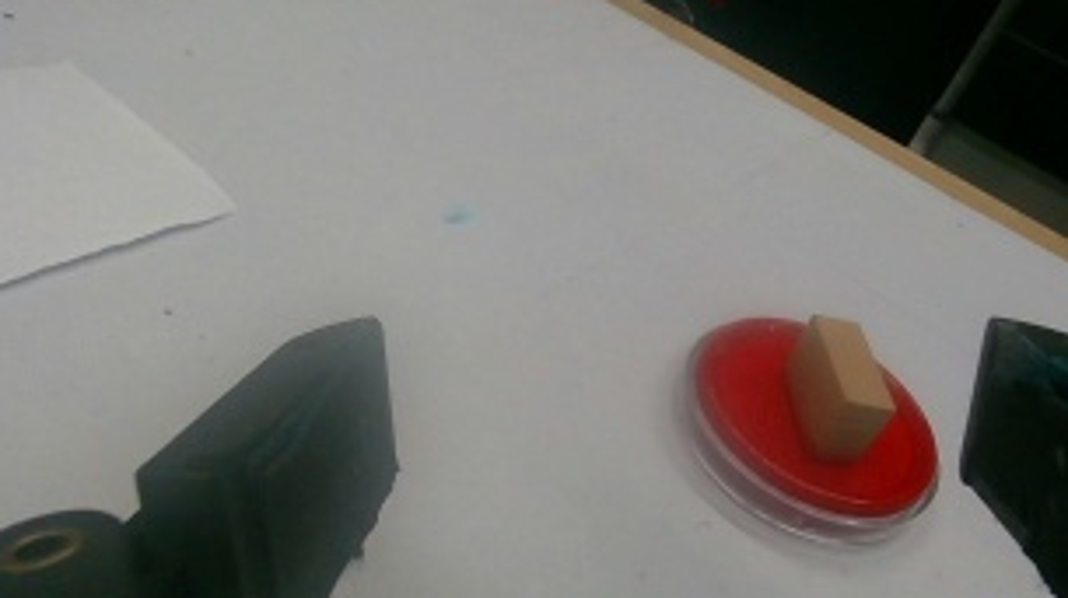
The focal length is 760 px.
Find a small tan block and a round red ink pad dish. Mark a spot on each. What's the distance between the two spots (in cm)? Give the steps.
Small tan block: pixel (838, 386), depth ~ 19.5 cm
Round red ink pad dish: pixel (838, 505), depth ~ 19.8 cm
Gap in the image plane ~ 3.1 cm
Depth gap = 19.8 - 19.5 = 0.3 cm
Straight-line distance = sqrt(gap in the image plane**2 + depth gap**2) = sqrt(3.1**2 + 0.3**2) = 3.1 cm
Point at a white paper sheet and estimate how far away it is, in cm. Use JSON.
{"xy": [29, 176], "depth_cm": 21.6}
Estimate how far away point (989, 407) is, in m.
0.092
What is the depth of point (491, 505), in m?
0.182
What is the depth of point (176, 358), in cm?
18.5
